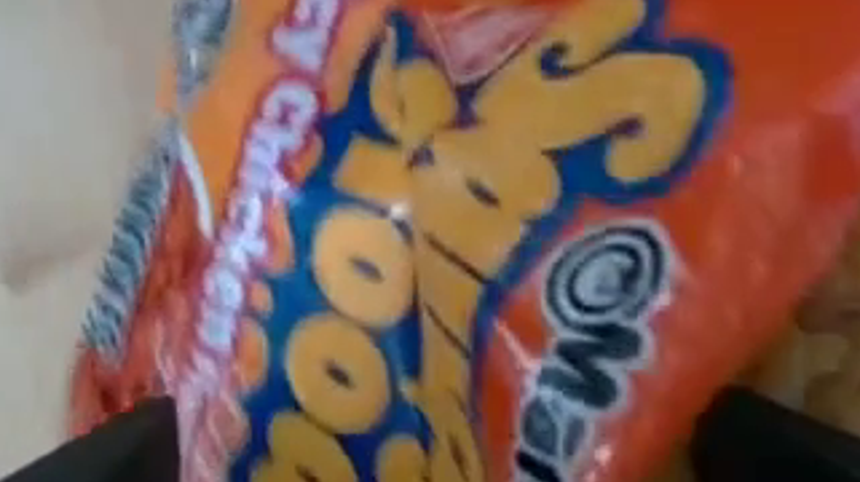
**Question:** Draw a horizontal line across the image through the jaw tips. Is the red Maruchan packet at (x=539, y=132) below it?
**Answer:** No.

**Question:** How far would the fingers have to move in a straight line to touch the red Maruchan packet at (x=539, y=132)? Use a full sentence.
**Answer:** The straight-line distance between the gripper tips and the red Maruchan packet at (x=539, y=132) is 43 millimetres.

